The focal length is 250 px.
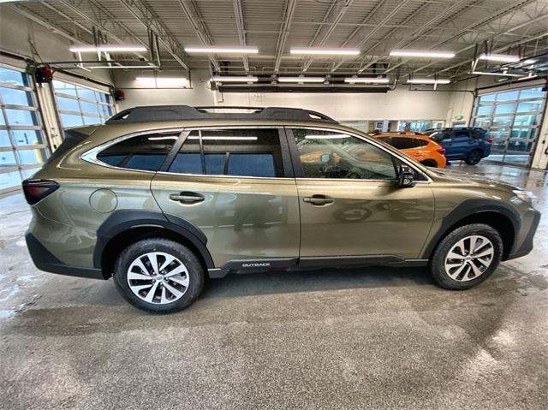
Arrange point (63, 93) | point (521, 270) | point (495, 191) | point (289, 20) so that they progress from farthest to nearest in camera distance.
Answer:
point (63, 93)
point (289, 20)
point (521, 270)
point (495, 191)

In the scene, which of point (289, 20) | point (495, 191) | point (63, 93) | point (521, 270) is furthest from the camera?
point (63, 93)

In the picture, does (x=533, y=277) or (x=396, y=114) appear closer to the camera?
(x=533, y=277)

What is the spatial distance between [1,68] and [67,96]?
9.02 ft

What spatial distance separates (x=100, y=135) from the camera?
76.8 inches

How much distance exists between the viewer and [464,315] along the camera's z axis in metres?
2.07

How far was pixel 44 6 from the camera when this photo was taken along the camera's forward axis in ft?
23.2

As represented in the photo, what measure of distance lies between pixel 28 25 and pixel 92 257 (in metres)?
10.4

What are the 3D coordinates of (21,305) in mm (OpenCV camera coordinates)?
(-2264, 900, 2283)

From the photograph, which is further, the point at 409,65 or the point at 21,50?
the point at 409,65

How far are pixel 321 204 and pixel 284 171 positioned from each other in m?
0.39

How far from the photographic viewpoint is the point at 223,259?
206cm

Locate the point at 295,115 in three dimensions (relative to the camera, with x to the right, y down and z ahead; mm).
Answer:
(192, -785, 2240)

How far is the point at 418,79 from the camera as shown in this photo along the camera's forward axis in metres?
13.5

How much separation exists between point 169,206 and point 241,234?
1.88 feet

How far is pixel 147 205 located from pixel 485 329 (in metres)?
2.69

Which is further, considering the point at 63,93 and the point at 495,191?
the point at 63,93

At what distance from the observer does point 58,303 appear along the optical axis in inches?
90.8

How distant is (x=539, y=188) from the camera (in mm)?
6879

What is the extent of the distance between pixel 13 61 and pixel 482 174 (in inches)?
617

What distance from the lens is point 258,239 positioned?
2.04 metres

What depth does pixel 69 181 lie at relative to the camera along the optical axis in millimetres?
1827

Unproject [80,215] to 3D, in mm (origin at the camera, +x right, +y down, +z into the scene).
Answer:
(-1409, 75, 1855)
